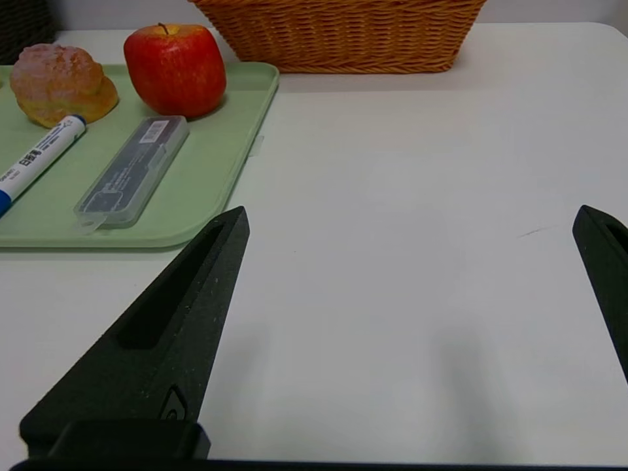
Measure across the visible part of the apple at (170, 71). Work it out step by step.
Actual size ≈ 7.4 cm
Edges: (132, 82), (221, 58)
Size in pixels = √((221 − 132)² + (82 − 58)²) = 92 px
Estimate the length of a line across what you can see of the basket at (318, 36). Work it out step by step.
Actual size ≈ 23.8 cm
Edges: (223, 36), (465, 36)
Size in pixels = 465 − 223 = 242 px
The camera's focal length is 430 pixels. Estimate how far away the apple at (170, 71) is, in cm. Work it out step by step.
Distance from the camera = focal length × actual size / size in pixels = 430 × 7.4 / 92 = 34.6 cm
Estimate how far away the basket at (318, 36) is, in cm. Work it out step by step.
Distance from the camera = focal length × actual size / size in pixels = 430 × 23.8 / 242 = 42.3 cm
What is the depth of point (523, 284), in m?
0.229
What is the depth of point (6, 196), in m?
0.281
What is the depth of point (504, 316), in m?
0.213
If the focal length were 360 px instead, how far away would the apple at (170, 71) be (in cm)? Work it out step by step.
Distance from the camera = focal length × actual size / size in pixels = 360 × 7.4 / 92 = 29.0 cm
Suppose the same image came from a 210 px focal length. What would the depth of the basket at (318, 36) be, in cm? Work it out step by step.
Distance from the camera = focal length × actual size / size in pixels = 210 × 23.8 / 242 = 20.7 cm
